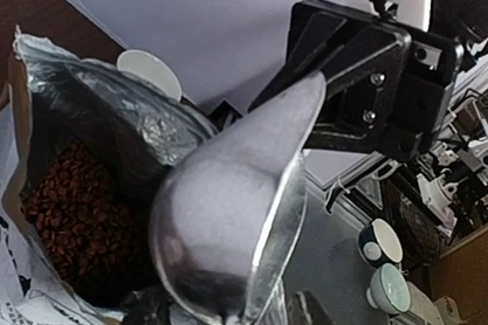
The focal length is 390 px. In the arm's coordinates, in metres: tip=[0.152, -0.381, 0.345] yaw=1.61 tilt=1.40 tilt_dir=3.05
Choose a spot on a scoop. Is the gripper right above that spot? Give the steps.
Scoop: at (229, 207)
Going straight down, the gripper lands at: (230, 308)
Error right in the image ≈ -0.014 m
Error up in the image ≈ 0.016 m
Image right, in the arm's axes = (cos(yaw), sin(yaw)) = (cos(1.61), sin(1.61)) = (-0.039, 0.999)
Image up, in the arm's axes = (-sin(yaw), cos(yaw)) = (-0.999, -0.039)
Move = error right × image right + error up × image up = -0.014 × (-0.039, 0.999) + 0.016 × (-0.999, -0.039) = (-0.015, -0.015) m
Goal = tip + move = (0.152, -0.381) + (-0.015, -0.015) = (0.137, -0.396) m
Length of the move = √((-0.015)² + (-0.015)²) = 0.021 m
Lined up (within 0.02 m)? 0.021 ≥ 0.02, so no
